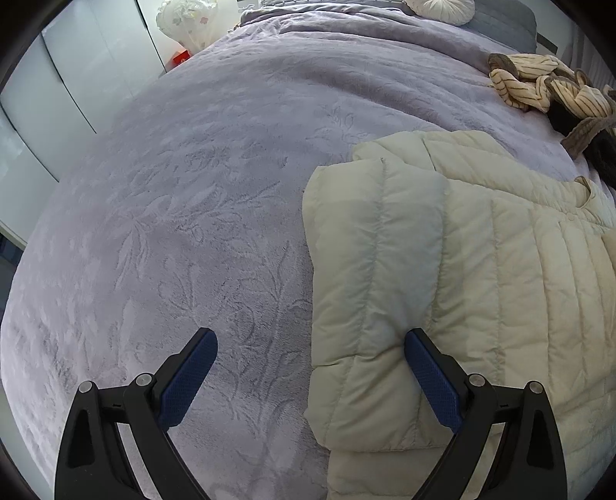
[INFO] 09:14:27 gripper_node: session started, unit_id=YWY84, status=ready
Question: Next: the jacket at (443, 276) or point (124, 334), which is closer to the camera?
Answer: jacket at (443, 276)

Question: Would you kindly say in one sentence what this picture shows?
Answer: The picture shows a gripper with blue-padded fingers at a folded cream padded garment on a bed with a pale purple cover.

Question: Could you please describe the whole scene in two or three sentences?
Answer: A cream quilted garment lies folded on a bed covered with a soft, pale purple blanket that has an embossed leafy pattern. A striped tan and dark brown item rests near the top right, and a round pale cushion and a whitish bundle sit at the far end. Two dark gripper fingers with blue pads reach in from the bottom, one of them touching the garment.

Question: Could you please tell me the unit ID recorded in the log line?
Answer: The unit ID is YWY84.

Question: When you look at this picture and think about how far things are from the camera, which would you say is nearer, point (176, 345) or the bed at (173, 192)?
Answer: point (176, 345)

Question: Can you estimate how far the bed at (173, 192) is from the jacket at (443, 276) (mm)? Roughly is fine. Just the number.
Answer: 232

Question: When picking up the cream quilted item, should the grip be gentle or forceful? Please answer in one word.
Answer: Gentle

